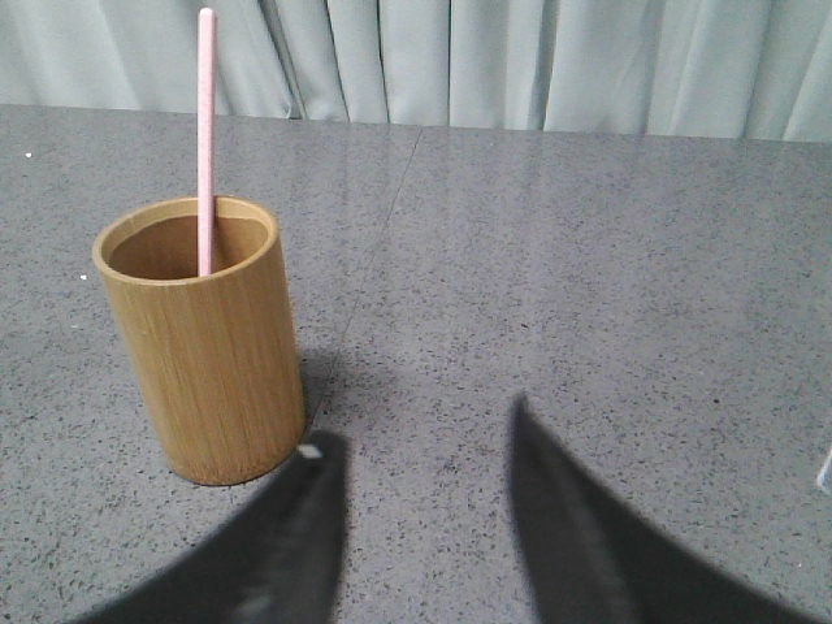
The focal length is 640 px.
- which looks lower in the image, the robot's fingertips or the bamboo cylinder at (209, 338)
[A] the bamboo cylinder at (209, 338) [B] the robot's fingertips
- [B] the robot's fingertips
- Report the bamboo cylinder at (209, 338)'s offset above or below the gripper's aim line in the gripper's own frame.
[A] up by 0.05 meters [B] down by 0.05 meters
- [B] down by 0.05 meters
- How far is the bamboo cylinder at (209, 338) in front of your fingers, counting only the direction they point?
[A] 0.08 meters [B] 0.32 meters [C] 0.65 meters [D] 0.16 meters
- [D] 0.16 meters
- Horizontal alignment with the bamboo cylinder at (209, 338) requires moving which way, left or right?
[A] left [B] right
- [A] left
